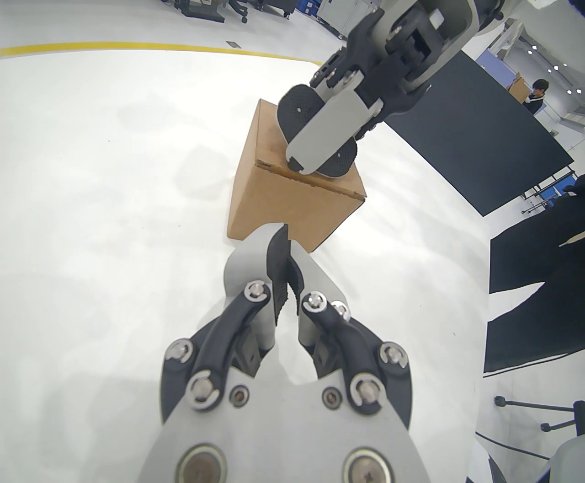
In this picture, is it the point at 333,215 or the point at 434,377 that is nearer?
the point at 333,215

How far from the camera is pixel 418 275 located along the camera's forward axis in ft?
0.89

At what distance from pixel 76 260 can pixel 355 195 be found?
185 mm

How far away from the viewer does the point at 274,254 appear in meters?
0.09

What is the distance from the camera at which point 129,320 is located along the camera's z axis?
0.13 meters

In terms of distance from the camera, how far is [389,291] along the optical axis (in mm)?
236

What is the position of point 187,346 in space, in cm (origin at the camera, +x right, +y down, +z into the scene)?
(-3.4, 3.5, 7.4)

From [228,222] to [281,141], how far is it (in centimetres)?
7.7

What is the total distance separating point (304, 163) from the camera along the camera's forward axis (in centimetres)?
11.9

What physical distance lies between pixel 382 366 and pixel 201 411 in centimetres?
5.5

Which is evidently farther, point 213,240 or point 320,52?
point 320,52

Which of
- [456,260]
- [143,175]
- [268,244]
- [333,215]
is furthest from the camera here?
[456,260]

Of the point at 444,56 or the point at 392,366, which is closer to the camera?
the point at 392,366

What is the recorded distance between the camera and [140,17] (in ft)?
5.39

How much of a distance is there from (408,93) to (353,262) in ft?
0.53

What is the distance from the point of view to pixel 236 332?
0.07m

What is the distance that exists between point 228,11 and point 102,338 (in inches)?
159.19

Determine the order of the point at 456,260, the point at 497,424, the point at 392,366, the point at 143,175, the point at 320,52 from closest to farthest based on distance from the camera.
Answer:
the point at 392,366 < the point at 143,175 < the point at 456,260 < the point at 497,424 < the point at 320,52

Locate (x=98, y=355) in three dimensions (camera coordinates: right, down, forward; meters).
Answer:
(-0.102, 0.060, 0.112)

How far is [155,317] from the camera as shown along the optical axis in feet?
0.44

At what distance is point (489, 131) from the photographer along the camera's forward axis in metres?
0.78

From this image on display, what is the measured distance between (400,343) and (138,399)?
0.692 feet

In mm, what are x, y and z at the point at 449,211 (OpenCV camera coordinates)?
(323, -64, 417)
